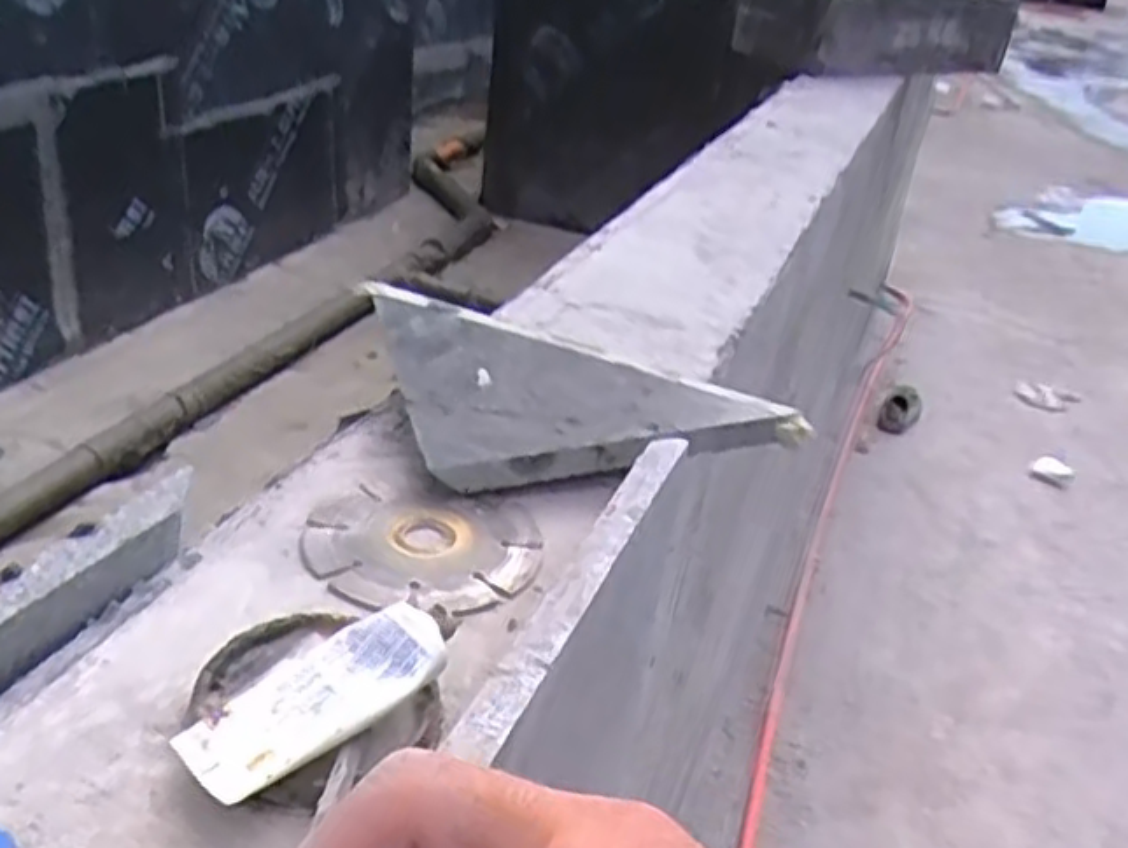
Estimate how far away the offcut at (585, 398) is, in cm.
60.6
